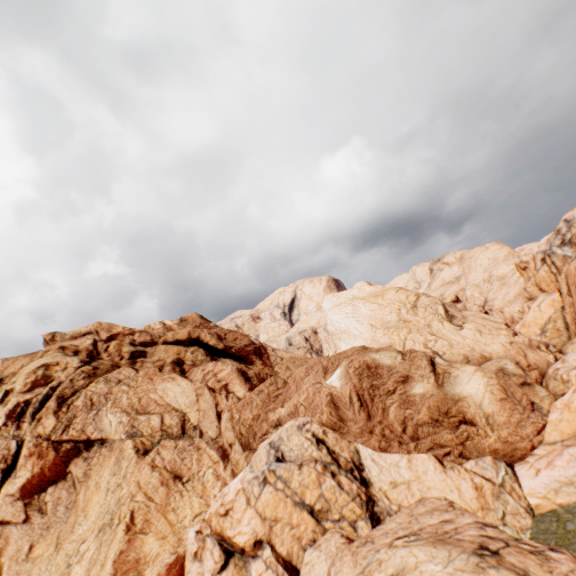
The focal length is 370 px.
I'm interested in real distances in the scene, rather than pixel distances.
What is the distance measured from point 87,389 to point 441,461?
96.9 feet

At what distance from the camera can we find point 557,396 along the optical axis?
91.6 ft

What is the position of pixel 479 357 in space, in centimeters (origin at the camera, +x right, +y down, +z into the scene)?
(1738, 640, 3201)

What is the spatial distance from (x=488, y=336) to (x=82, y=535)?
122 feet

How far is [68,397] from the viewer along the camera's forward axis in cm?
3185

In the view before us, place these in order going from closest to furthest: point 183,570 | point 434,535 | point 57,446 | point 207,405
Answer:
1. point 434,535
2. point 183,570
3. point 57,446
4. point 207,405

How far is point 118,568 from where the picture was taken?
23.0 meters

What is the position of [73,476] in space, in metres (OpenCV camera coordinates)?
(-16.77, 14.94, 28.98)

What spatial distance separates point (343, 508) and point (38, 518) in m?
22.5

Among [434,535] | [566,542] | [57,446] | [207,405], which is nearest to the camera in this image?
[434,535]

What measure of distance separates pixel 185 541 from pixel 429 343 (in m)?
26.1

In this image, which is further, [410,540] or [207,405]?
[207,405]

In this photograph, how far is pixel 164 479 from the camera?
27.7m

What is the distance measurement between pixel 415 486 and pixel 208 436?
1780cm

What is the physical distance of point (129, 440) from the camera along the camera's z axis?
29.6 metres

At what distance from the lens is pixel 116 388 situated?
33.0 meters

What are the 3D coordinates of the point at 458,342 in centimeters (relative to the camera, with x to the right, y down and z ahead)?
(1616, 527, 3347)

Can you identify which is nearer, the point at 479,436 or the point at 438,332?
the point at 479,436

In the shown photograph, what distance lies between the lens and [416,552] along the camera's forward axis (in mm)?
5538

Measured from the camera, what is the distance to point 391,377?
28.0m

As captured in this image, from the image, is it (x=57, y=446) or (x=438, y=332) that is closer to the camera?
(x=57, y=446)

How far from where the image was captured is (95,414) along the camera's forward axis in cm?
3116

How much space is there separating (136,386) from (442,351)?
1126 inches
